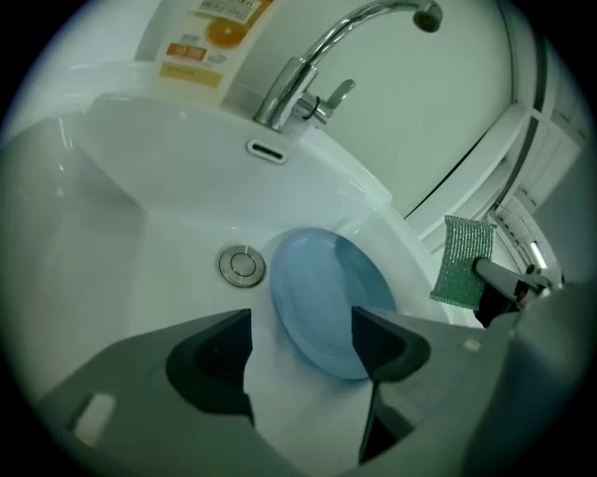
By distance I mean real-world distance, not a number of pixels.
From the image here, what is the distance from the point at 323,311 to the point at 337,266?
0.092 m

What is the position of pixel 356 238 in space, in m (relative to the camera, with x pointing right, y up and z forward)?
(0.138, 0.001, 0.328)

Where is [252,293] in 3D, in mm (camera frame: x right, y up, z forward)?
(-60, -70, 166)

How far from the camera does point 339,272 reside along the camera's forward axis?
9.95 inches

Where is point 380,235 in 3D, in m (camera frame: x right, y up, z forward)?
(0.185, 0.008, 0.299)

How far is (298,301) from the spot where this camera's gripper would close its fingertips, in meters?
0.083

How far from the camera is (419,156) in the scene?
0.497m

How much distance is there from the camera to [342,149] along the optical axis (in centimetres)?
28.6

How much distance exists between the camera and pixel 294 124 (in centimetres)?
19.6

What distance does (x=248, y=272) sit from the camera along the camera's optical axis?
0.179 m

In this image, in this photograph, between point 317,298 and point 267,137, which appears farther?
point 317,298

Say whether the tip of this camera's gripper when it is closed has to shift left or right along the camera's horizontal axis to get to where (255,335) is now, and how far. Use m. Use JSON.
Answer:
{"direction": "left", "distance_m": 0.059}

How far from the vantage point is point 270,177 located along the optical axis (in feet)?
0.605

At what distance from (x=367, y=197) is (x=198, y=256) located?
0.338m

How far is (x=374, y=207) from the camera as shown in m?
0.320

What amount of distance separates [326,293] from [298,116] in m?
0.284

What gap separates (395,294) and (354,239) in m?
0.154

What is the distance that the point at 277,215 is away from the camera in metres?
0.230

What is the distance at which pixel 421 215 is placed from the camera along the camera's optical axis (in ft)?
3.088

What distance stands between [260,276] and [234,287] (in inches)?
1.53

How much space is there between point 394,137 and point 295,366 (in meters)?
0.697

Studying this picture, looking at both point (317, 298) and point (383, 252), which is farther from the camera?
point (383, 252)

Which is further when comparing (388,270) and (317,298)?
(388,270)

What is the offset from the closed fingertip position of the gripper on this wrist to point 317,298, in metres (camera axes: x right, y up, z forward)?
(0.019, -0.038, 0.093)

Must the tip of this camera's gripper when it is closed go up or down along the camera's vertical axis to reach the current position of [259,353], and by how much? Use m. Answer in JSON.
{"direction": "down", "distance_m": 0.076}

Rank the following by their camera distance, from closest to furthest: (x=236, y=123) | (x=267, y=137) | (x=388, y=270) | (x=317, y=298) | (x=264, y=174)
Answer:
1. (x=236, y=123)
2. (x=267, y=137)
3. (x=264, y=174)
4. (x=317, y=298)
5. (x=388, y=270)

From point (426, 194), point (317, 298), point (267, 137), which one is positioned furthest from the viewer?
point (426, 194)
